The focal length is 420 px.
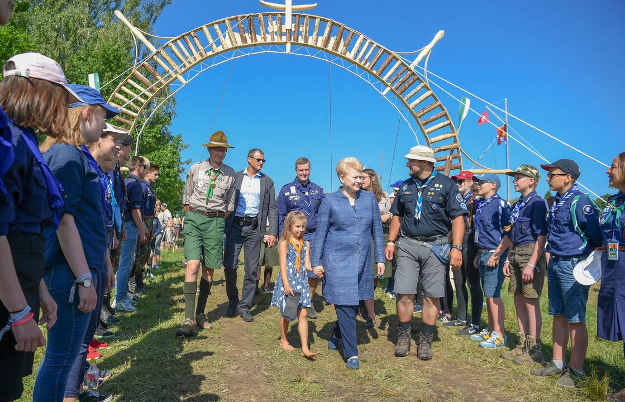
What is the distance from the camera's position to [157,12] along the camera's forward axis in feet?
91.8

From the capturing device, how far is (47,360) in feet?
6.89

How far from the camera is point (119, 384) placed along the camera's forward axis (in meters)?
3.56

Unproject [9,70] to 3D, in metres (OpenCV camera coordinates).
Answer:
(-1.30, -0.56, 1.79)

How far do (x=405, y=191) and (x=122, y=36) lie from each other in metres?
25.0

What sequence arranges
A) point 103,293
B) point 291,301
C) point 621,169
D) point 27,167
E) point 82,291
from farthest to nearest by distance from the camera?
point 291,301 → point 621,169 → point 103,293 → point 82,291 → point 27,167

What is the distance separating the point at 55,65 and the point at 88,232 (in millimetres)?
927

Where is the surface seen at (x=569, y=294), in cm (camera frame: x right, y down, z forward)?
(243, 89, 394)

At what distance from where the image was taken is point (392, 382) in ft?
12.8

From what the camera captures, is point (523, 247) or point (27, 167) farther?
point (523, 247)

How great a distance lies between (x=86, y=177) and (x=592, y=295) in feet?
37.1

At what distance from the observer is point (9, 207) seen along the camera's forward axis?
4.69ft

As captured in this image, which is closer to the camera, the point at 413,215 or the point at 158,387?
the point at 158,387

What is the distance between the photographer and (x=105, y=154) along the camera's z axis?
9.76 feet

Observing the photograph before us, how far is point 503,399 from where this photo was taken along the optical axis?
3664 millimetres

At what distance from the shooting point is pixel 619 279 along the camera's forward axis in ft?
11.2

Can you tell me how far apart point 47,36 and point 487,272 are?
83.6ft

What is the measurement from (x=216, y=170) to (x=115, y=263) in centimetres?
172

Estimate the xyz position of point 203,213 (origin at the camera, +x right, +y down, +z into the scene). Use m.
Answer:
(-1.44, 0.16, 5.46)

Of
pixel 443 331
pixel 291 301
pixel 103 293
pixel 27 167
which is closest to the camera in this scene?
pixel 27 167

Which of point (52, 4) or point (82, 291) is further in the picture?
point (52, 4)

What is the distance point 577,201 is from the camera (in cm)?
401

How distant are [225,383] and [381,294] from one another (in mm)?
4695
